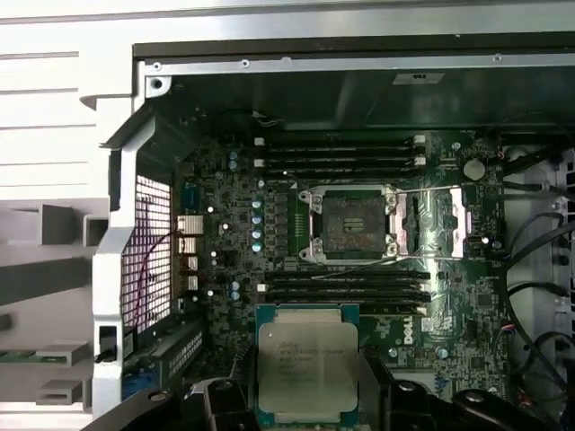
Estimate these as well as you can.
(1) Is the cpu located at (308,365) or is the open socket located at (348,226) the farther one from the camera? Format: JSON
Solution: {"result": "open socket"}
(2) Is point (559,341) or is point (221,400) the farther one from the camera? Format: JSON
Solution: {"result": "point (559,341)"}
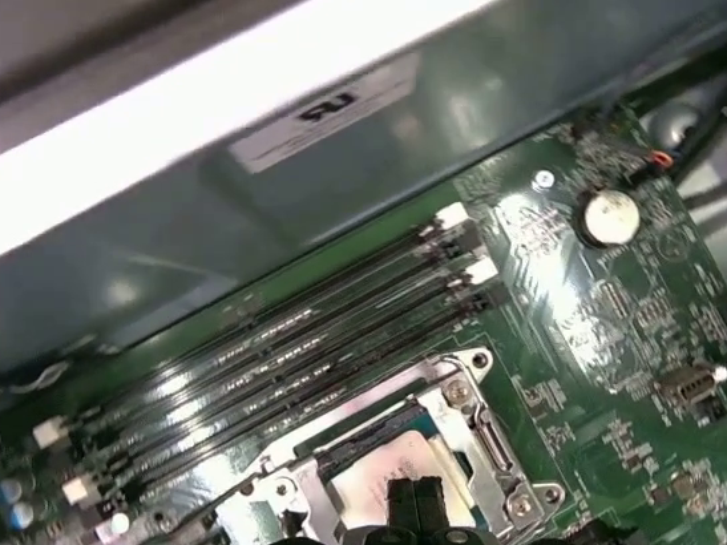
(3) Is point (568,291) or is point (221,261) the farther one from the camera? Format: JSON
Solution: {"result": "point (568,291)"}
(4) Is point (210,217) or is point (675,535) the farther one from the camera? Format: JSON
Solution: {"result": "point (675,535)"}
